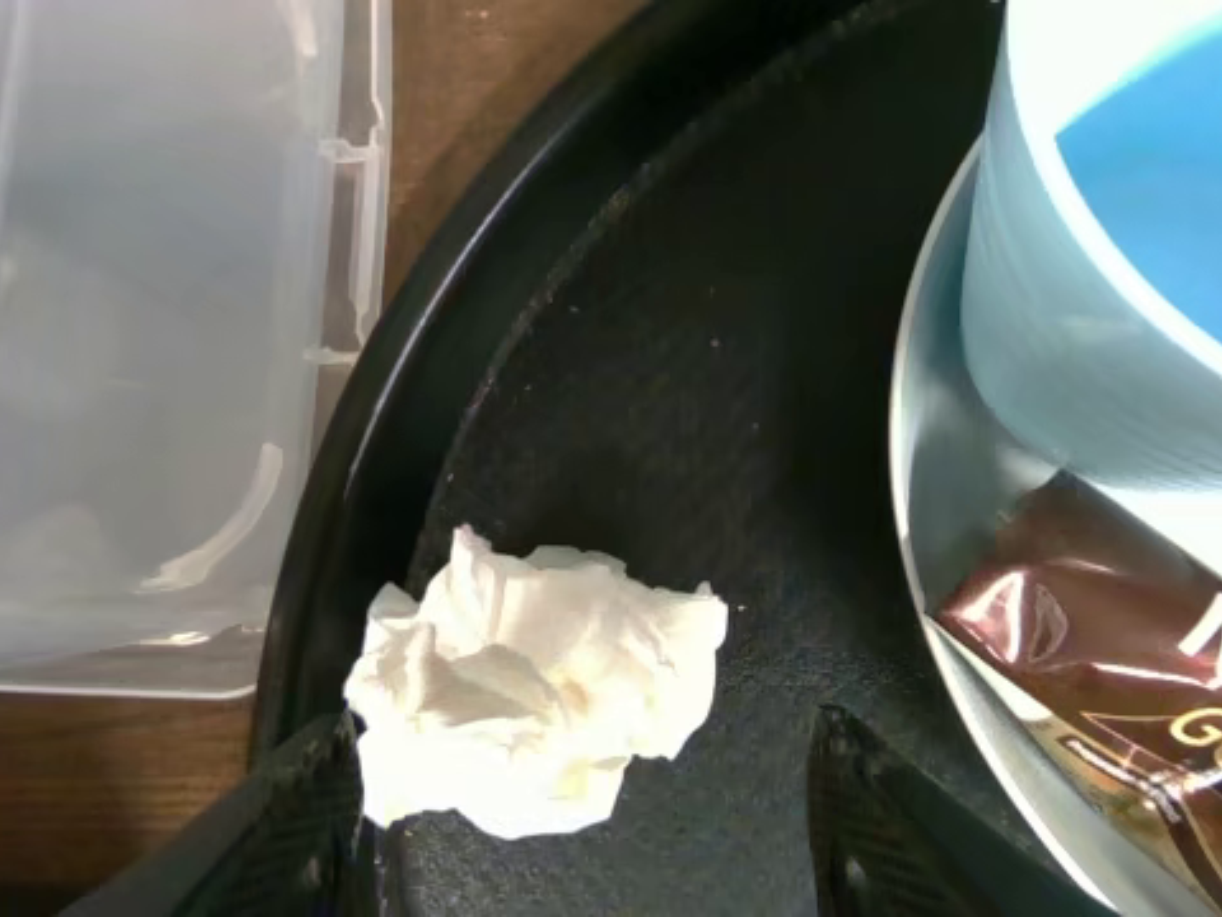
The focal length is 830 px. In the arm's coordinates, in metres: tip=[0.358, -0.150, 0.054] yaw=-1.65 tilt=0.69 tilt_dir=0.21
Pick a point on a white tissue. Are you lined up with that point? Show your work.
White tissue: pixel (528, 678)
Going straight down, the gripper lands at: (627, 724)
Error right in the image ≈ -0.014 m
Error up in the image ≈ 0.007 m
Image right, in the arm's axes = (cos(yaw), sin(yaw)) = (cos(-1.65), sin(-1.65)) = (-0.079, -0.997)
Image up, in the arm's axes = (-sin(yaw), cos(yaw)) = (0.997, -0.079)
Move = error right × image right + error up × image up = -0.014 × (-0.079, -0.997) + 0.007 × (0.997, -0.079) = (0.008, 0.013) m
New position = tip + move = (0.358, -0.150) + (0.008, 0.013) = (0.366, -0.137) m
Length of the move = √(0.008² + 0.013²) = 0.015 m
Lined up (within 0.02 m)? 0.015 < 0.02, so yes
